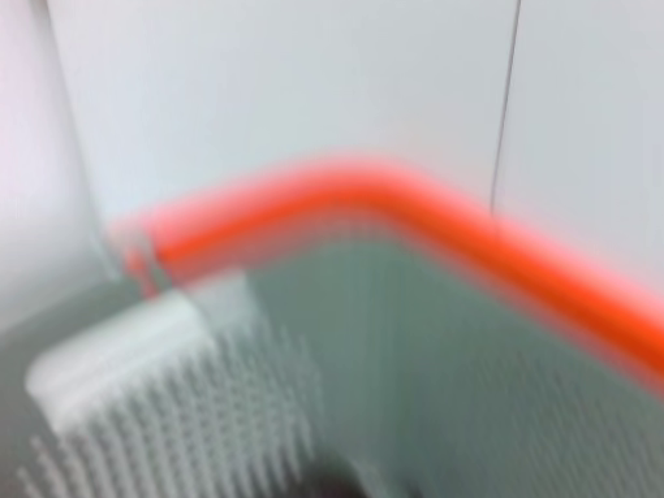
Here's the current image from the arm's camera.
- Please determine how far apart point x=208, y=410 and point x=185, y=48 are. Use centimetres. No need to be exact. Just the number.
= 23
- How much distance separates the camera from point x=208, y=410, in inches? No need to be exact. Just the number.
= 16
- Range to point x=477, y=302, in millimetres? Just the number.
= 363
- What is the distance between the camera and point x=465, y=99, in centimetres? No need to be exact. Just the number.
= 35
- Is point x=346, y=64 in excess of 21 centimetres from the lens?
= yes
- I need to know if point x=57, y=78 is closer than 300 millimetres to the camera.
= no
